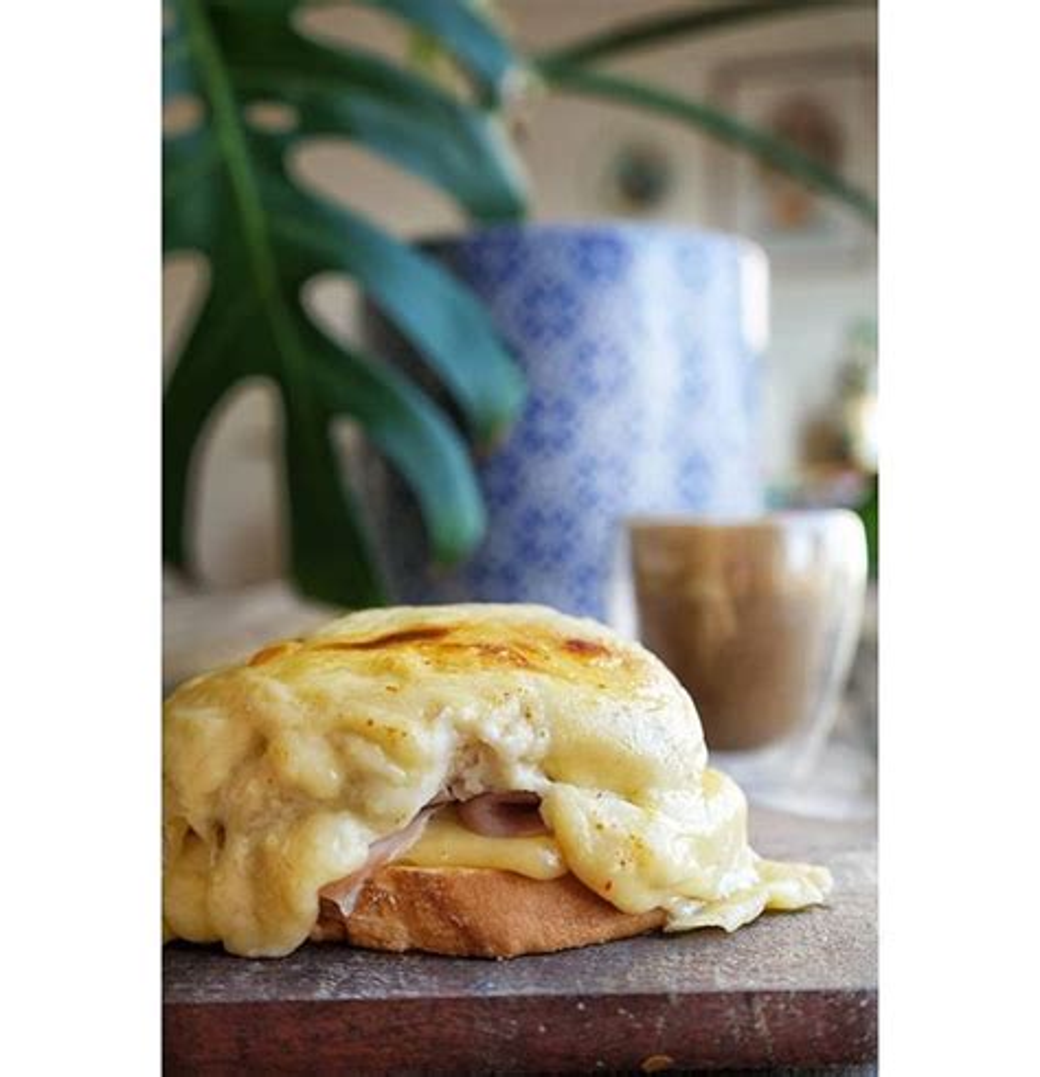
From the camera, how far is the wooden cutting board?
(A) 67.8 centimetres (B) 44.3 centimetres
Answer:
B
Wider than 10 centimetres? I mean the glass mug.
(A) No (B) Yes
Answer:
A
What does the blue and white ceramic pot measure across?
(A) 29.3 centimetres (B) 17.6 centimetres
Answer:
B
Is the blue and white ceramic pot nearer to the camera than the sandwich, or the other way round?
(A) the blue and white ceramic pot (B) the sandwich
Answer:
B
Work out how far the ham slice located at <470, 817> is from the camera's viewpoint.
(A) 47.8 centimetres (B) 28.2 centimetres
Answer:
A
